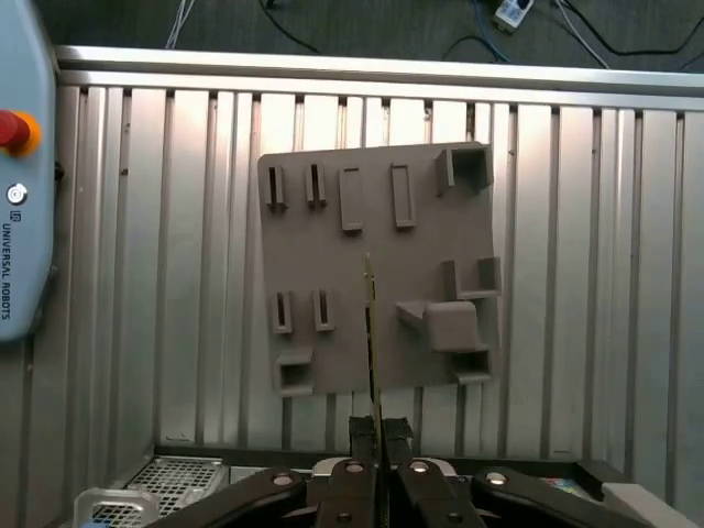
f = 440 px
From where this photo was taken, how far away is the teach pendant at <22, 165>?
35.6cm
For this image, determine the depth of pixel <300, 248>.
39.2cm
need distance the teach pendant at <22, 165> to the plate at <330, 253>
26.5cm
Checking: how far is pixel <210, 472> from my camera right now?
36.3cm
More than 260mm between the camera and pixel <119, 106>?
Yes
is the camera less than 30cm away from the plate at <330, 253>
No
